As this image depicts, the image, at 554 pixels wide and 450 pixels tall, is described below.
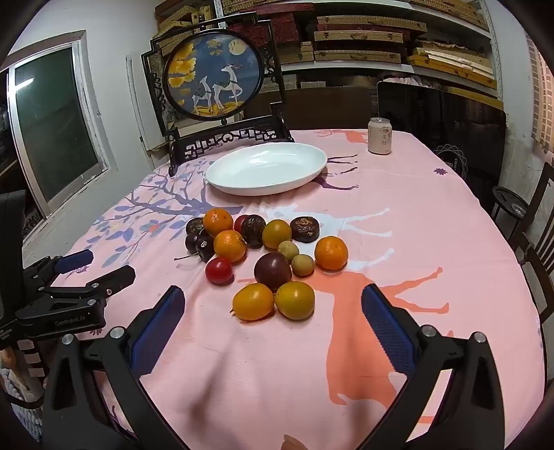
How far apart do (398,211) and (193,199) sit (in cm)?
37.7

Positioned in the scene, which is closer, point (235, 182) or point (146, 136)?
point (235, 182)

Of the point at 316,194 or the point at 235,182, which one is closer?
the point at 316,194

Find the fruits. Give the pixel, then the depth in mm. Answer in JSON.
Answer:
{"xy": [267, 256], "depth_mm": 214}

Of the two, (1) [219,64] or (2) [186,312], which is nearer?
(2) [186,312]

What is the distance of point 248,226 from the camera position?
267mm

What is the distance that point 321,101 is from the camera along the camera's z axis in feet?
3.617

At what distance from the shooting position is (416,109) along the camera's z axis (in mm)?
861

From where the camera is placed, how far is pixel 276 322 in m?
0.188

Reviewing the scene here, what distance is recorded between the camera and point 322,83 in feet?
3.568

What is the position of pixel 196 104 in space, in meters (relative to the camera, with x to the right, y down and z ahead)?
(-0.234, -0.365, 0.536)

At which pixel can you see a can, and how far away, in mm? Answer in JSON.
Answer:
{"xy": [380, 136], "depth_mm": 447}

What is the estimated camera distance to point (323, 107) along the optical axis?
43.95 inches

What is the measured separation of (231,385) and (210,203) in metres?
0.323

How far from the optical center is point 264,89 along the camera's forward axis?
1162 millimetres

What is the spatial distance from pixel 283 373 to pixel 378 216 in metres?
0.247

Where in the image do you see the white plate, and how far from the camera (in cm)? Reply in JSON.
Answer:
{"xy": [267, 170], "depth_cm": 46.3}

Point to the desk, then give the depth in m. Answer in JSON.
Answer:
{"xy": [450, 215], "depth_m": 0.256}

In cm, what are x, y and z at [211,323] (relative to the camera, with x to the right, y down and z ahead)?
(-6.3, 9.9, 19.4)

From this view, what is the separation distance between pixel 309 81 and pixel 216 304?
137.5 cm

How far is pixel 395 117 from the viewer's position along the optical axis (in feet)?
3.103
